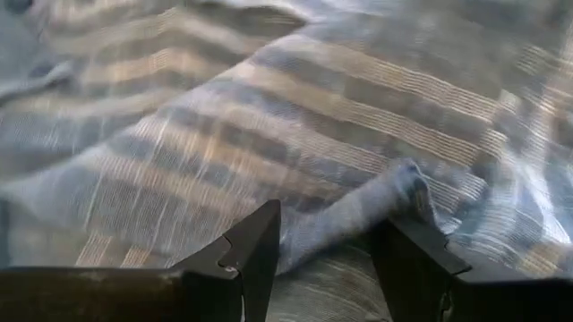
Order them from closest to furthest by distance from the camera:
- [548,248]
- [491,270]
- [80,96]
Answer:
1. [491,270]
2. [548,248]
3. [80,96]

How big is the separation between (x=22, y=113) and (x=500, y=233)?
0.650 ft

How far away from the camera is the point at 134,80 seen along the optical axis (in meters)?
0.13

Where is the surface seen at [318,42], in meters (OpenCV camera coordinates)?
(0.011, -0.047, 0.112)

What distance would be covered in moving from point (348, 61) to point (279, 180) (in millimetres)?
52

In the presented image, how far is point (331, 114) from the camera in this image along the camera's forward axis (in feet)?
0.36

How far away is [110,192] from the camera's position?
0.11 meters

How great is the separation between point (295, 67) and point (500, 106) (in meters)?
0.08

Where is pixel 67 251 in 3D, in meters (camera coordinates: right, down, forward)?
(-0.090, 0.036, 0.117)

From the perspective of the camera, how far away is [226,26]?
12.4cm

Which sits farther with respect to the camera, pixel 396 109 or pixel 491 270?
pixel 396 109

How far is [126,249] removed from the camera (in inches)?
4.46

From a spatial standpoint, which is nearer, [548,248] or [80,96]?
[548,248]

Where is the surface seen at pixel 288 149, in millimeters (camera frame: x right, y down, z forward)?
(0, -5, 109)

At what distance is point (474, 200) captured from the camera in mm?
100

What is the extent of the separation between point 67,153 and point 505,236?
0.17 metres

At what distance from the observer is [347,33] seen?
0.366 ft

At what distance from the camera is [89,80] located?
0.13 m

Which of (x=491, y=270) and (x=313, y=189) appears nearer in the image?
(x=491, y=270)

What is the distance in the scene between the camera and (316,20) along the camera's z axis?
0.12 meters

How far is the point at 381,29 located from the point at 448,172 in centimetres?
5.9

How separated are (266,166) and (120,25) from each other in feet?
0.32

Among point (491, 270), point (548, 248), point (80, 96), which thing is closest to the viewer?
point (491, 270)
